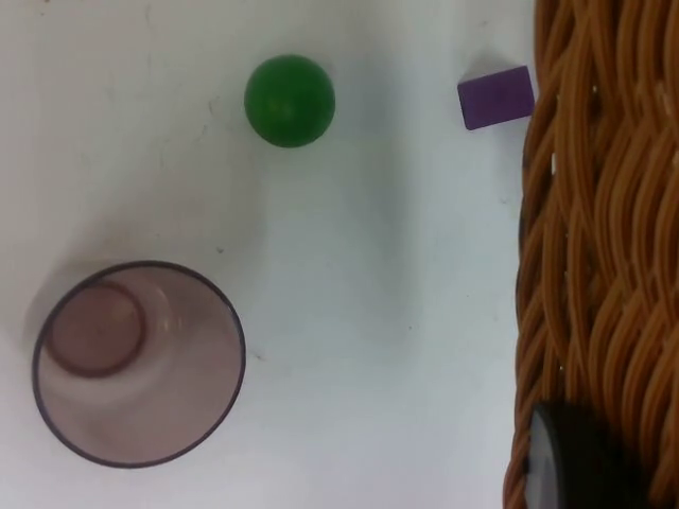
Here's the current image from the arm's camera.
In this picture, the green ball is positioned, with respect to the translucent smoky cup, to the right.
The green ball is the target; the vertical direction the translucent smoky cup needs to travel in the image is up.
